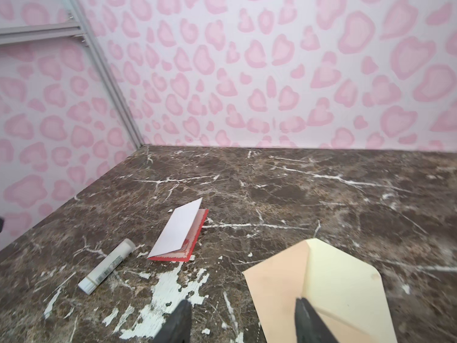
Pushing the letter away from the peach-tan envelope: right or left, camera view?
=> Left.
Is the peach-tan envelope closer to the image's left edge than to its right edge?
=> No.
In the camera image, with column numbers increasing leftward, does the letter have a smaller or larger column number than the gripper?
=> Larger.
